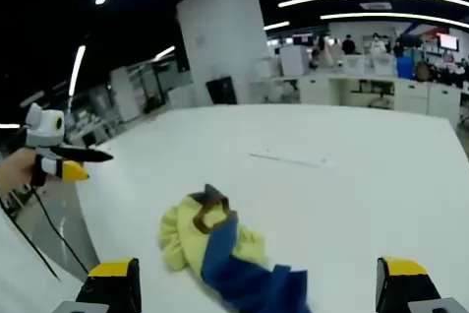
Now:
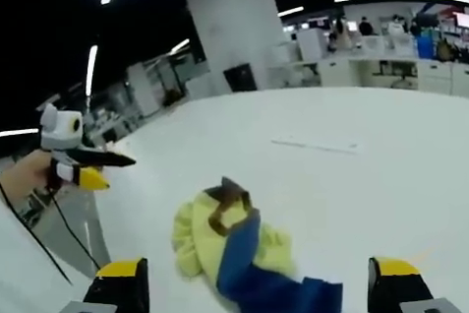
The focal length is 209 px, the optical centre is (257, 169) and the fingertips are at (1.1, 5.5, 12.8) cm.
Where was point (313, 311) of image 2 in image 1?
[282, 295]
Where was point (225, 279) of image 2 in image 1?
[208, 270]
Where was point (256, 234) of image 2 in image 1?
[234, 232]
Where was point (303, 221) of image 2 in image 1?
[274, 224]
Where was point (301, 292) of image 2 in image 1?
[272, 279]
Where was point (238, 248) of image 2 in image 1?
[218, 244]
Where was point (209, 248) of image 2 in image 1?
[194, 245]
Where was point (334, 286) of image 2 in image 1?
[301, 273]
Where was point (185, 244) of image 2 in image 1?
[171, 242]
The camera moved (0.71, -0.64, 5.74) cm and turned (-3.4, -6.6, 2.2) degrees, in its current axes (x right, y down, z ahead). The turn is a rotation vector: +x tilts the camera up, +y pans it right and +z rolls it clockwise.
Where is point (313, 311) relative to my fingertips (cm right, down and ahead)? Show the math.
Match in image 1: (282, 295)
Lens distortion: too large to triangulate
Depth by eye ≈ 17.5 cm
Right of the camera ≈ 5.8 cm
Down from the camera ≈ 14.8 cm
Offset = (right, down, depth) - fingertips = (5.8, 14.8, 17.5) - (1.1, 5.5, 12.8) = (4.7, 9.3, 4.7) cm
If I closed now, would that point be between the fingertips? no
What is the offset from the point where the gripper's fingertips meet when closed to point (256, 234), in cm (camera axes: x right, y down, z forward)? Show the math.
Match in image 1: (234, 232)
Lens distortion: small
With the camera's turn undone = (234, 232) rotated by (3.4, 6.6, -2.2) degrees = (260, 219)
Parallax in y = 219 - 234 = -15 px
Pixels from centre = 219 - 169 = 50 px
Depth = (focal length × move down - pixels from centre × move ahead) / parallax = (209 × (-0.64) - 50 × 5.74) / (-15) = (-133.76 - 287) / (-15) = -420.76 / (-15) = 28.1 cm
Right of the camera ≈ -0.2 cm
Down from the camera ≈ 9.0 cm
Offset = (right, down, depth) - fingertips = (-0.2, 9.0, 28.1) - (1.1, 5.5, 12.8) = (-1.3, 3.5, 15.3) cm
If I closed now, would that point be between the fingertips? no
